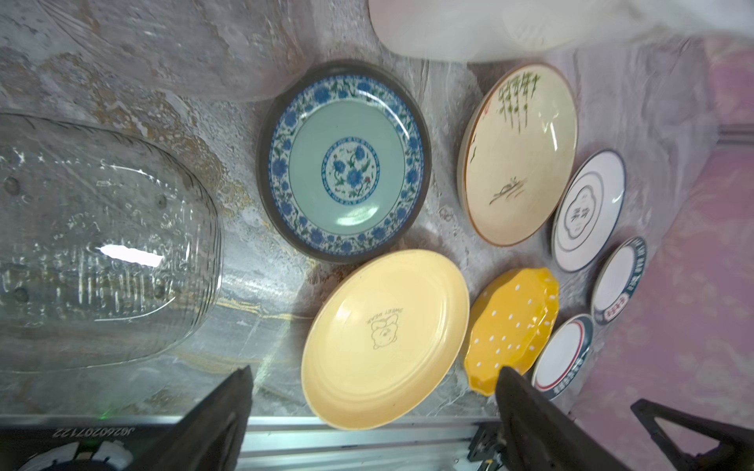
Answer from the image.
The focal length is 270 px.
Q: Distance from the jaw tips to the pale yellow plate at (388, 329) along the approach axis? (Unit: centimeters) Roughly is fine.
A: 16 cm
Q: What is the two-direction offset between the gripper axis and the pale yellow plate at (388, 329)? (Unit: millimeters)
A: 20 mm right; 144 mm down
